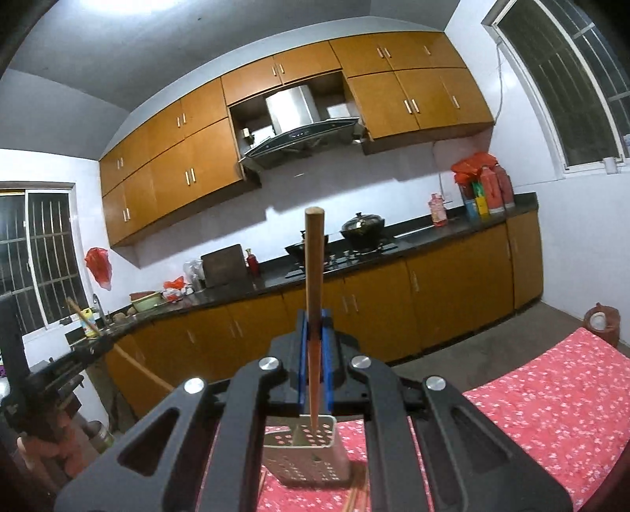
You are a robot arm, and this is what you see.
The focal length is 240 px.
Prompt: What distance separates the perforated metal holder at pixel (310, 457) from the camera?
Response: 24.5 centimeters.

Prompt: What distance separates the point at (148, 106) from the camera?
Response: 156.6 centimeters.

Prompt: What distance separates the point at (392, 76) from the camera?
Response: 135.0 centimeters.

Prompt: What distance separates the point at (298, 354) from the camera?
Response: 8.5 centimeters.

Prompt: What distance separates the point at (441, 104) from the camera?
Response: 134.7 centimeters.

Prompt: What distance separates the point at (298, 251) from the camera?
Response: 159.3 centimeters.

